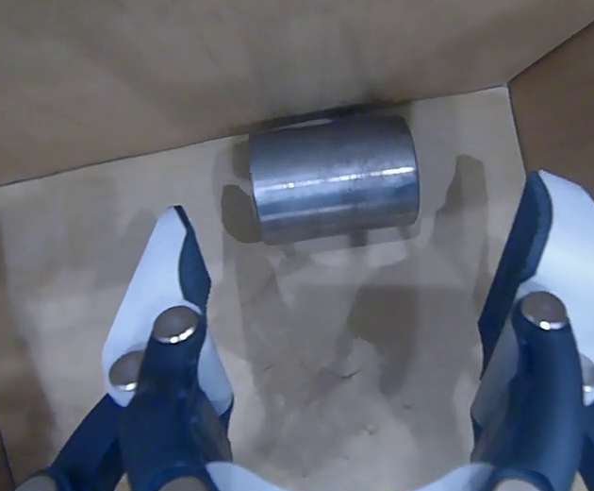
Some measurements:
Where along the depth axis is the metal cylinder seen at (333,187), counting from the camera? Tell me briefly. 0.141 meters or so.
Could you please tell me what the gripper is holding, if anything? Nothing at the moment
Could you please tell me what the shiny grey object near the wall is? It is a smooth metal cylinder lying on its side.
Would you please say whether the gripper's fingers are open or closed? The gripper's fingers are open, with a wide gap between them.
